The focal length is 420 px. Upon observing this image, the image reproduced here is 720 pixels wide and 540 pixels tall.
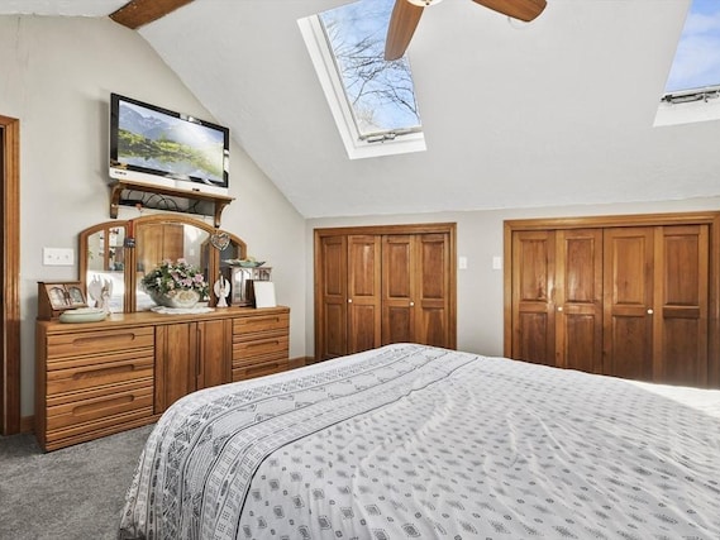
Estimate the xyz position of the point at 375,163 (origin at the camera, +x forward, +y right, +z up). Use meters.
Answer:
(3.92, 0.15, 1.00)

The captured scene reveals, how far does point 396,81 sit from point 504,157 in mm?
1092

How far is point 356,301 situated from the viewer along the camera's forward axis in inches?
183

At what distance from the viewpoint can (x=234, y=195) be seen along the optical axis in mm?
4160

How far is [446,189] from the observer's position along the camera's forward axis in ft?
12.9

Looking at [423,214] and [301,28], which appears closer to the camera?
[301,28]

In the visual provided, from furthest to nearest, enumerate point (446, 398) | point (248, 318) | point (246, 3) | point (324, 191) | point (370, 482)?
1. point (324, 191)
2. point (248, 318)
3. point (246, 3)
4. point (446, 398)
5. point (370, 482)

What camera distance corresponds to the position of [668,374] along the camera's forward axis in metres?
3.33

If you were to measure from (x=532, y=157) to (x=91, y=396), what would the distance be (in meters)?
3.61

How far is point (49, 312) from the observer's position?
9.14 feet

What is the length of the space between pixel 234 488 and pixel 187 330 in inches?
92.4

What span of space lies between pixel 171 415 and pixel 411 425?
0.83 m

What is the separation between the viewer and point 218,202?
3.89m

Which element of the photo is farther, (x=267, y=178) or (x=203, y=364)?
(x=267, y=178)

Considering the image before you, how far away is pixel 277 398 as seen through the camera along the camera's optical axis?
1461mm

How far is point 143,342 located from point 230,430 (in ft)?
6.66

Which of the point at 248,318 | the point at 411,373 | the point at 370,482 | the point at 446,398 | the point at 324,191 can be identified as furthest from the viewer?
the point at 324,191

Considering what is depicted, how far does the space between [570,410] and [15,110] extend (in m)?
3.65

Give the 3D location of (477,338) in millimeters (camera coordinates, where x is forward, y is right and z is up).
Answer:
(4015, 1150, -665)

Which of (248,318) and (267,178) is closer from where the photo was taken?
(248,318)

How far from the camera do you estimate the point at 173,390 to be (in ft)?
10.2

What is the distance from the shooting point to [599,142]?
120 inches

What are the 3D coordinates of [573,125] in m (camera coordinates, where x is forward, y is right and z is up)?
(2.99, 1.57, 1.06)
